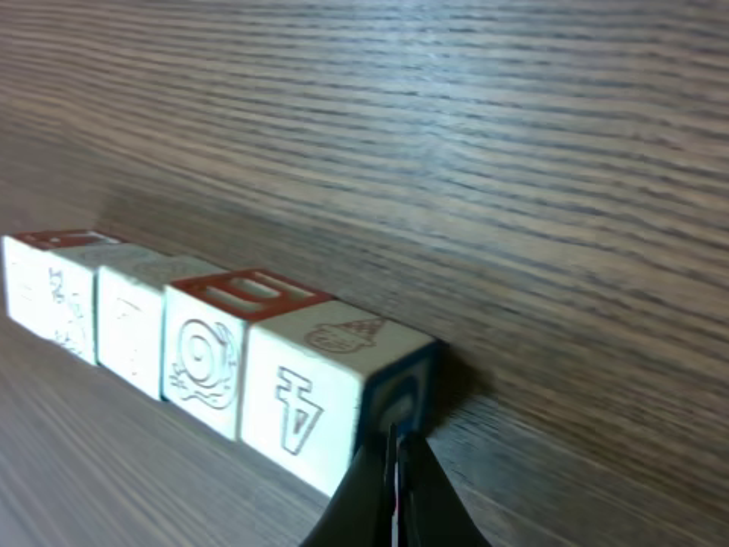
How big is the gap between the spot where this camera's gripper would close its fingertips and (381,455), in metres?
0.015

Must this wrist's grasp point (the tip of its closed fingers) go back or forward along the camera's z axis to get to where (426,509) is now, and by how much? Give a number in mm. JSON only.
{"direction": "back", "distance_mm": 32}

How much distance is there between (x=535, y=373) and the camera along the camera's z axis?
0.100 metres

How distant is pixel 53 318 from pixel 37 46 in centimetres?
11.8

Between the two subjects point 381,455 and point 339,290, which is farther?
point 339,290

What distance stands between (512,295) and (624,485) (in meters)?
0.043

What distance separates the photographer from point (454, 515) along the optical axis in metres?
0.061

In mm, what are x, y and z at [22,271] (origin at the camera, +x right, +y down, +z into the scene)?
(-111, -1, 167)

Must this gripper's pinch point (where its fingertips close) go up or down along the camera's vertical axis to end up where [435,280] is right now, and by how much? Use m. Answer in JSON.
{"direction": "up", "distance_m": 0.033}

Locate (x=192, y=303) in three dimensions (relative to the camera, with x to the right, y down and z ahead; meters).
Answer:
(-0.039, 0.007, 0.115)

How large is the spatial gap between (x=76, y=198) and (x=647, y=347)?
0.672 ft

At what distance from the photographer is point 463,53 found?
0.100 metres

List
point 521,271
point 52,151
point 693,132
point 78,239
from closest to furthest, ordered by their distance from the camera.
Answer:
point 693,132 < point 521,271 < point 78,239 < point 52,151

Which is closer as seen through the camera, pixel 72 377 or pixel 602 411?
pixel 602 411

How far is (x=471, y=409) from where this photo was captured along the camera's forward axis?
110 mm

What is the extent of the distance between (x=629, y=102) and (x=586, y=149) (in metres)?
0.010

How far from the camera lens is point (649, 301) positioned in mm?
86

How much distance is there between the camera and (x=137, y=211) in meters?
0.177

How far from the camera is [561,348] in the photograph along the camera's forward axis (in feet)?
0.316

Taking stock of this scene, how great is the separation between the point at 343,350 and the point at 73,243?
11.8 centimetres

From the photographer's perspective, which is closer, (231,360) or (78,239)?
(231,360)

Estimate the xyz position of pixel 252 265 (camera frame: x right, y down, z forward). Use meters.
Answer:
(-0.032, -0.002, 0.146)

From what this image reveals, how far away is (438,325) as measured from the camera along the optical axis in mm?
112

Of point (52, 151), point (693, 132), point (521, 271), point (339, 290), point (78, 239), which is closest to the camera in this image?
point (693, 132)

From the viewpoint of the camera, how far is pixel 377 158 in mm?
116

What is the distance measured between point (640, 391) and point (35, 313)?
0.175 m

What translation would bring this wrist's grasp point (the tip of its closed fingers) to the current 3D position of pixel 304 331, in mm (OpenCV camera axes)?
(-18, -22, 10)
